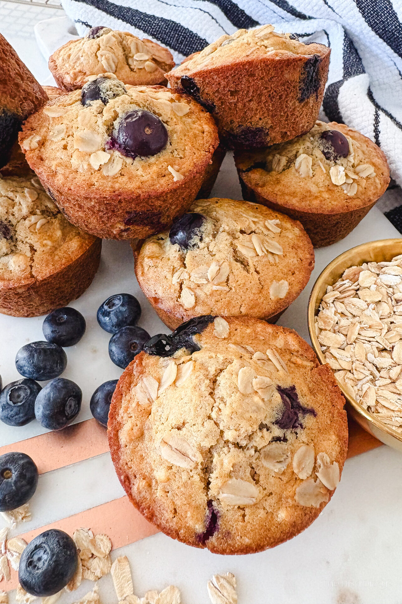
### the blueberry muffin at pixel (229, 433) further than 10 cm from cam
yes

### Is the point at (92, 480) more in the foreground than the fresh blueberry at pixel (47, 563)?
no

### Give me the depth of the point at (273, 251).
19.5 cm

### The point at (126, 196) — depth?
17.5 cm

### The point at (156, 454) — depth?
15.6 cm

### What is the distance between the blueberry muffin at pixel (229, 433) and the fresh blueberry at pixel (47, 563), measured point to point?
6.1 cm

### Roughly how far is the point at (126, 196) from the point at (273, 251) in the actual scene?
5.2 cm

